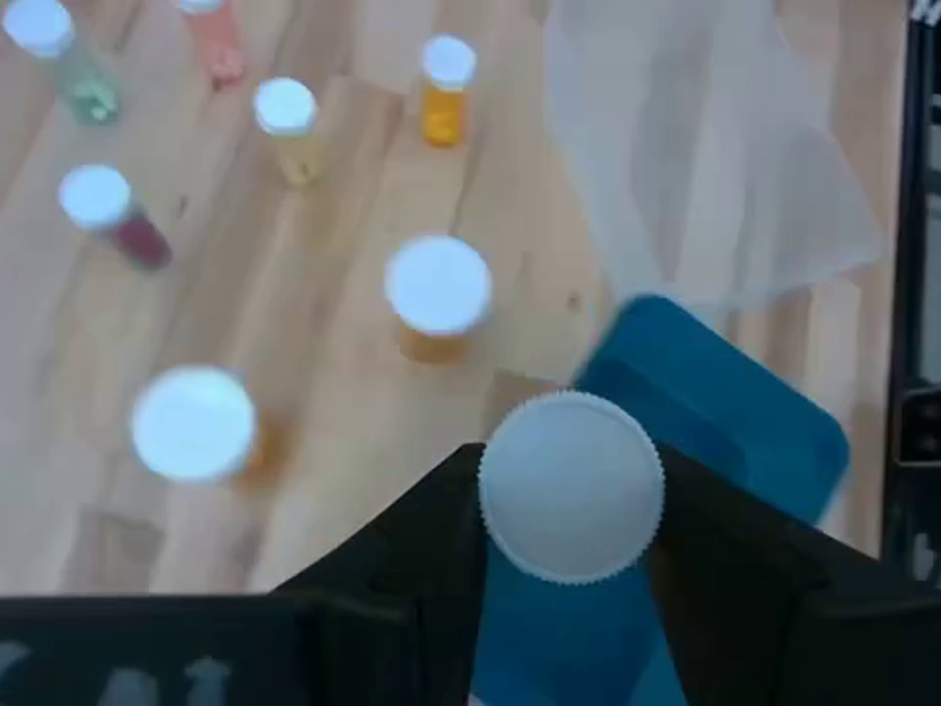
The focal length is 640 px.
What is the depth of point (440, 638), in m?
0.066
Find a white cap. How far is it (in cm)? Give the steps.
Position in the image: (195, 408)
Endpoints: (132, 424), (255, 424)
Size in pixels = 255 − 132 = 123 px
True size ≈ 4.6 cm
Distance = focal length × true size ÷ size in pixels = 640 × 4.6 ÷ 123 = 23.9 cm
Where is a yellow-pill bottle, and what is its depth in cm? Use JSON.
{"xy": [287, 110], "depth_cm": 29.0}
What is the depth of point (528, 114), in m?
0.383
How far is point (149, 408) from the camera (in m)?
0.244
